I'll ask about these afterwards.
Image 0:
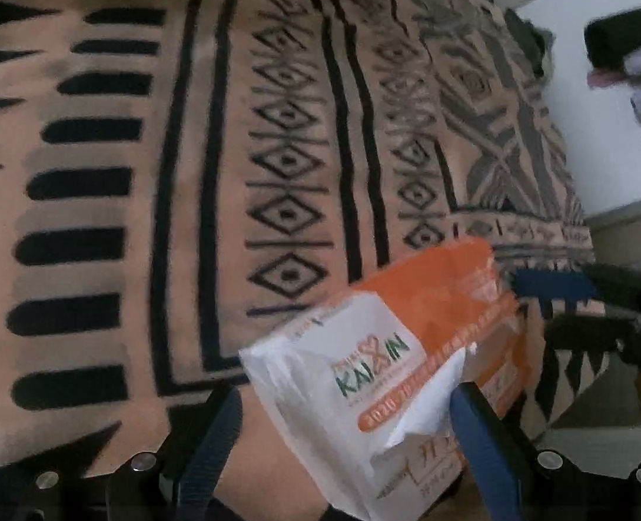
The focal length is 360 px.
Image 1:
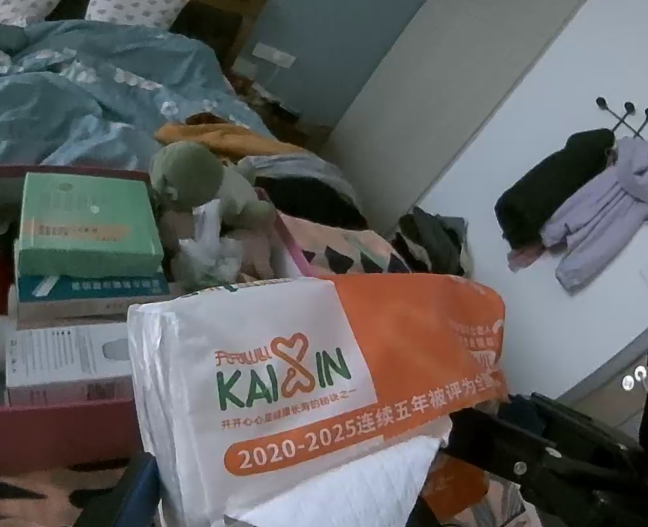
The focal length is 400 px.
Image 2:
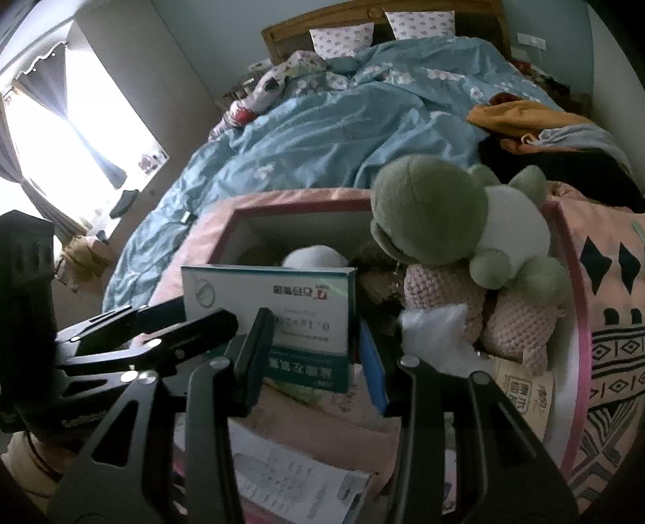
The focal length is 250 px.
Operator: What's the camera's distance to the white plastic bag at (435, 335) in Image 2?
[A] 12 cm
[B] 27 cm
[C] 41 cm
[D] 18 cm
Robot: [A] 12 cm
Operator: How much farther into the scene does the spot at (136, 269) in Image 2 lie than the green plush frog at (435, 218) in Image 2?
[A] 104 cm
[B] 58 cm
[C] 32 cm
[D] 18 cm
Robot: [B] 58 cm
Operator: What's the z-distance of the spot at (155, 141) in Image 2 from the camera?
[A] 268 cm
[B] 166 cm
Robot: [B] 166 cm
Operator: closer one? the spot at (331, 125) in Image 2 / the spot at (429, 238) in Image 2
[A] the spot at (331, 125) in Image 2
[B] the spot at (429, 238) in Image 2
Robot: [B] the spot at (429, 238) in Image 2
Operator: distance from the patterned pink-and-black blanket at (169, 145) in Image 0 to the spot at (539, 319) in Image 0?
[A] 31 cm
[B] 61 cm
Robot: [A] 31 cm
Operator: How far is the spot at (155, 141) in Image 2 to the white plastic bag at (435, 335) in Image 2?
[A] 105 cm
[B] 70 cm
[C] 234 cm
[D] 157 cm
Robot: [C] 234 cm
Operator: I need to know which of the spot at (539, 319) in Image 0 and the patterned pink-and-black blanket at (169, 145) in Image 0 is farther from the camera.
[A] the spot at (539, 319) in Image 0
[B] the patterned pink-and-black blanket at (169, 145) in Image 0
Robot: [A] the spot at (539, 319) in Image 0
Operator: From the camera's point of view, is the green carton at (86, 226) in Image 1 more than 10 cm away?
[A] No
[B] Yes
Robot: [B] Yes
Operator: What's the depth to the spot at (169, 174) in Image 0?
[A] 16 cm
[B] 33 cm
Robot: [A] 16 cm
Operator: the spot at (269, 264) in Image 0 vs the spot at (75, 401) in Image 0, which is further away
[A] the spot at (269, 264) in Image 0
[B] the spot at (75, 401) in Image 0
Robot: [A] the spot at (269, 264) in Image 0
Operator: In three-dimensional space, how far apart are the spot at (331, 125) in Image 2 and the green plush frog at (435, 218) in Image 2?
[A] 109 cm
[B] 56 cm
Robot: [B] 56 cm
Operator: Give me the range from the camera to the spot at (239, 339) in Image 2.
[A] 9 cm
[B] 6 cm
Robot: [A] 9 cm
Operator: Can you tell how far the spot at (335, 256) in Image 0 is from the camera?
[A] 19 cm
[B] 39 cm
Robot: [A] 19 cm
